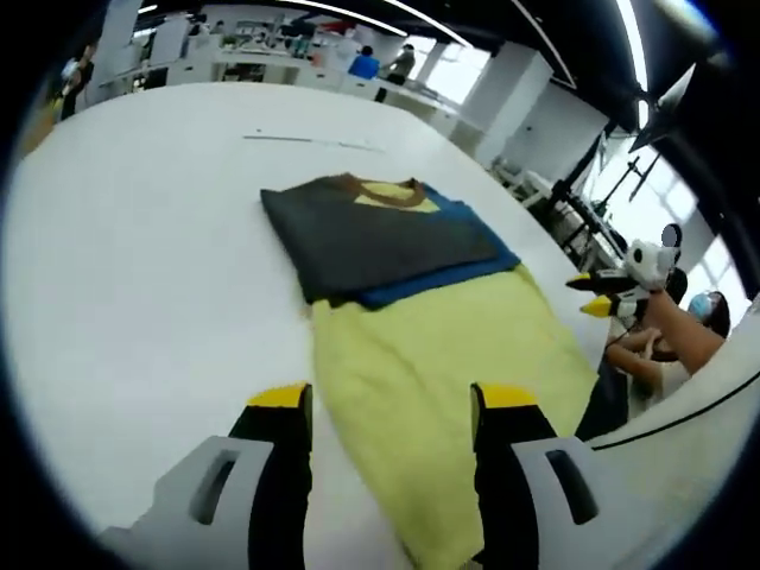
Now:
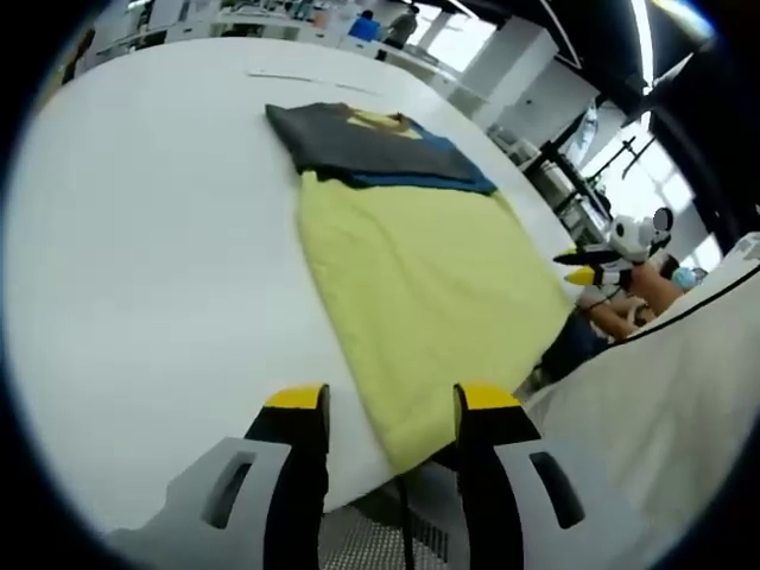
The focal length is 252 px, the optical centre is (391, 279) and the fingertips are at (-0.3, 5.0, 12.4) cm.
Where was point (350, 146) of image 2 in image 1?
[362, 245]
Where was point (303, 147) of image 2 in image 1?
[308, 260]
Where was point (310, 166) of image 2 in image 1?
[320, 295]
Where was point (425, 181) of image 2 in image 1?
[446, 275]
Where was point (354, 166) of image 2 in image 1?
[368, 281]
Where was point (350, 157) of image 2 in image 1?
[363, 267]
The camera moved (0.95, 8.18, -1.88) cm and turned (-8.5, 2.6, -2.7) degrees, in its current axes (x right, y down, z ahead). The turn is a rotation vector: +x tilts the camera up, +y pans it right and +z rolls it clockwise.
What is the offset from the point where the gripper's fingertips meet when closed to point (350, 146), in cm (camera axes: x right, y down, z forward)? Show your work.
Same point in image 1: (362, 245)
Lens distortion: too large to triangulate
Depth by eye ≈ 26.1 cm
Right of the camera ≈ -4.7 cm
Down from the camera ≈ -15.4 cm
From the fingertips = (right, down, depth) − fingertips = (-4.7, -15.4, 26.1) − (-0.3, 5.0, 12.4) = (-4.4, -20.4, 13.7) cm
Would closing now pinch that exact spot? no
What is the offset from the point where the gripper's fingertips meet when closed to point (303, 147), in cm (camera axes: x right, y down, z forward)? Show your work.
Same point in image 1: (308, 260)
Lens distortion: too large to triangulate
Depth by eye ≈ 21.7 cm
Right of the camera ≈ -8.8 cm
Down from the camera ≈ -13.2 cm
From the fingertips = (right, down, depth) − fingertips = (-8.8, -13.2, 21.7) − (-0.3, 5.0, 12.4) = (-8.5, -18.2, 9.3) cm
Would closing now pinch that exact spot? no
